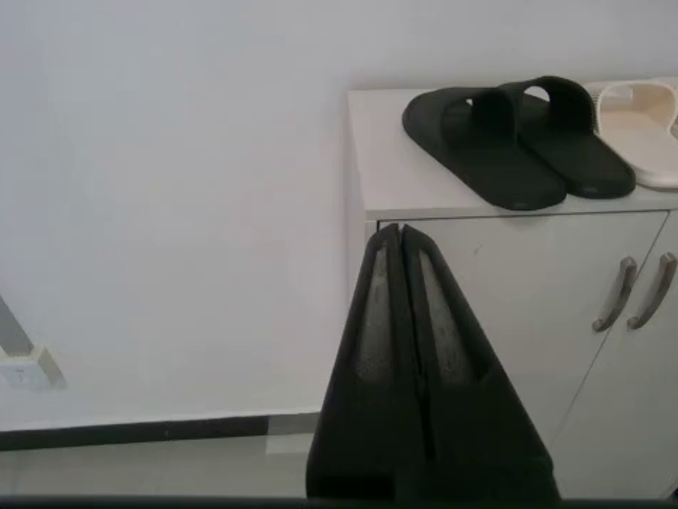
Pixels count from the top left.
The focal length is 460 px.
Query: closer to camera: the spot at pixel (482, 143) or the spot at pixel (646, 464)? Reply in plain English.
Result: Of the spot at pixel (646, 464) and the spot at pixel (482, 143), the one nearer the lens is the spot at pixel (482, 143).
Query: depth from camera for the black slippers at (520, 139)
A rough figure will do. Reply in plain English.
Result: In camera coordinates, the black slippers at (520, 139) have a depth of 348 mm.
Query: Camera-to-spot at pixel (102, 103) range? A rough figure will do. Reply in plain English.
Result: Seen from the camera, the spot at pixel (102, 103) lies at a depth of 478 mm.
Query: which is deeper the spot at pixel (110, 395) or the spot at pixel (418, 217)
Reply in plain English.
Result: When the spot at pixel (110, 395) and the spot at pixel (418, 217) are compared by camera distance, the farther is the spot at pixel (110, 395).
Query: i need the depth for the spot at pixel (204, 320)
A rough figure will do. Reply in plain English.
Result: The picture puts the spot at pixel (204, 320) at a depth of 666 mm.
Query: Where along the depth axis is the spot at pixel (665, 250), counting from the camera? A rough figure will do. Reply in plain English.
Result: The camera sees the spot at pixel (665, 250) at a depth of 328 mm.
